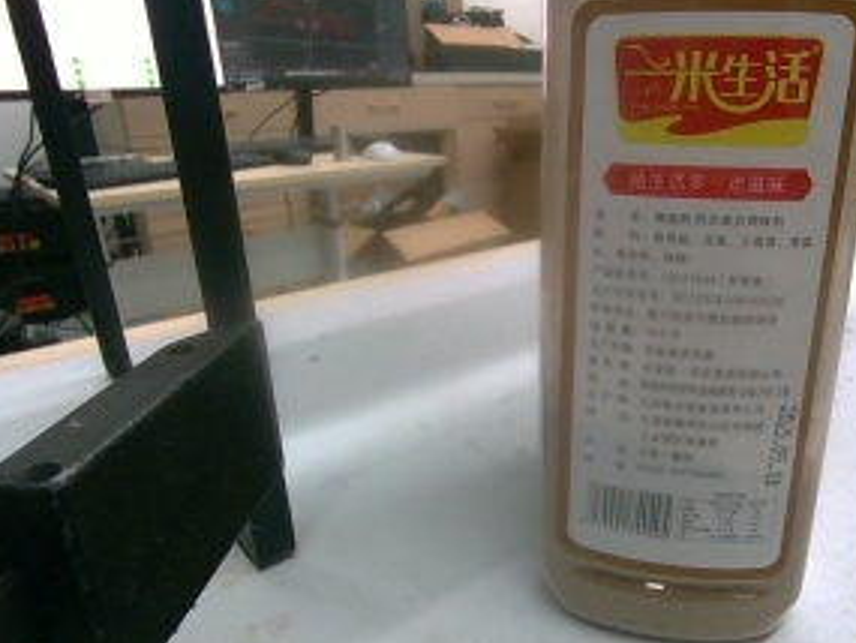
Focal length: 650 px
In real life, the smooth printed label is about 5 inches long.
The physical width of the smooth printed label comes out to 2 inches.
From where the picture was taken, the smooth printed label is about 5 inches away.
